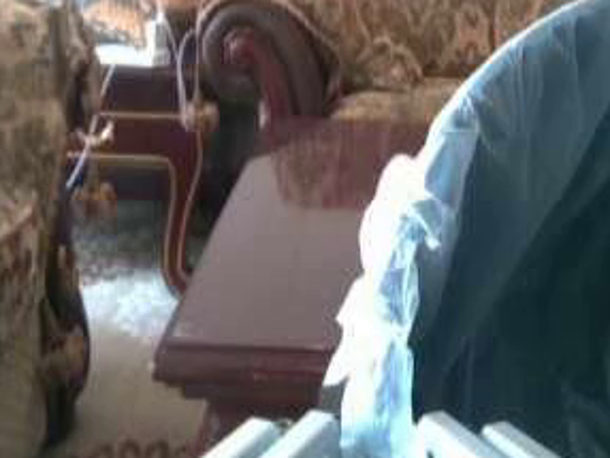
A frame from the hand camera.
Give an estimate of the distance between the whitish liner at [391, 275] and the surface at [178, 252].
Around 72.7 inches
I'd like the distance from the camera to the whitish liner at [391, 275].
Around 6.7 inches
please estimate depth for the surface at [391, 369]
Around 6.2 inches
What's the 3D distance the surface at [75, 388] to the surface at [7, 346]?
Around 13.6 inches
If you measured straight from the surface at [391, 369] to the surface at [11, 229] with a ruler, what would you get?
Around 40.8 inches
Is the surface at [7, 346] or the surface at [178, 252] the nearer one?
The surface at [7, 346]
